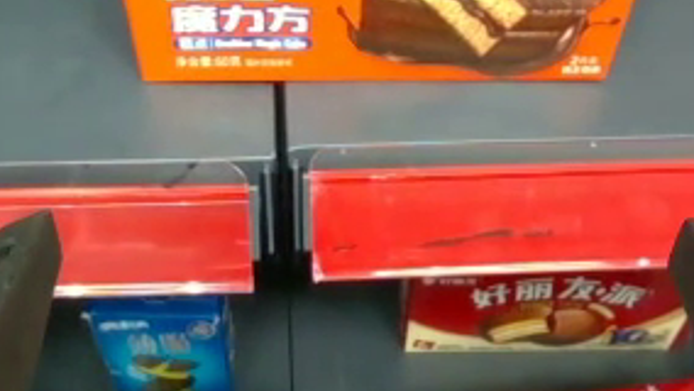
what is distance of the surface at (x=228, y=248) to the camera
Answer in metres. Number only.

0.284

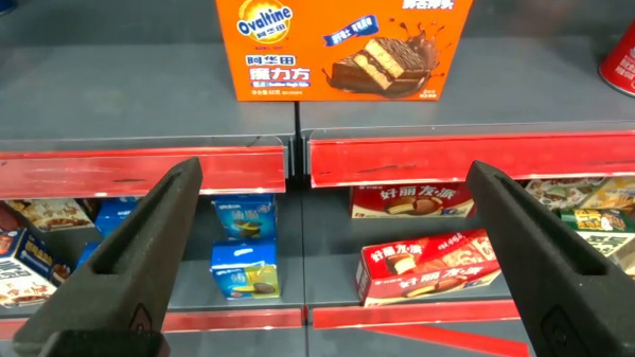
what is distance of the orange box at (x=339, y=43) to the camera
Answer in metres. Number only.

0.265

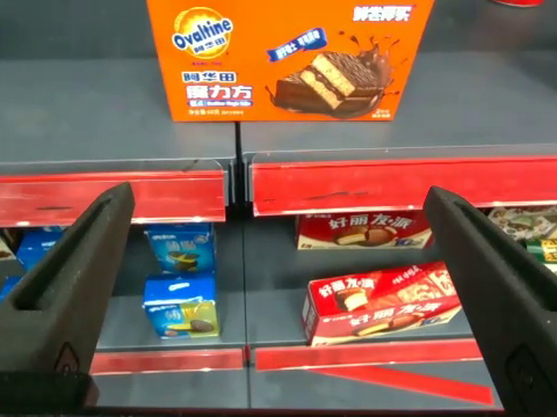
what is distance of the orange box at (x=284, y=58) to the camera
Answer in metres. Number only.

0.265

